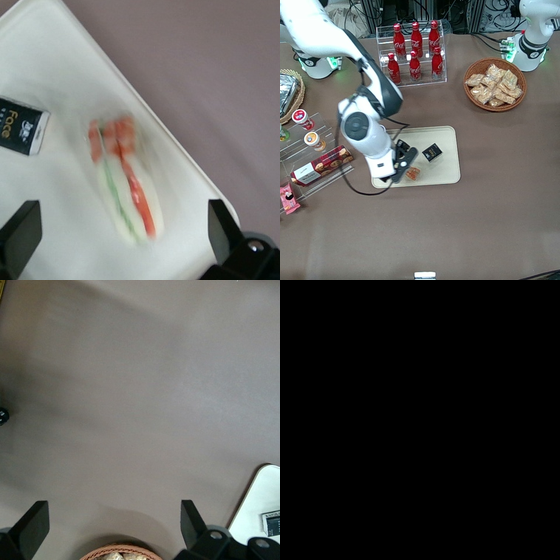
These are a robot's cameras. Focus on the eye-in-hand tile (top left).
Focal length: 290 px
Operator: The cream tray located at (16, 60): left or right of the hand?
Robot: Left
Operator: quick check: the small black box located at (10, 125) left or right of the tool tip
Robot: Left
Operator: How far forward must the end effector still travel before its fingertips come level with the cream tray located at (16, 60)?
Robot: 8.5 in
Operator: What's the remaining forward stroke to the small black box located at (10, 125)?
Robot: 6.9 in
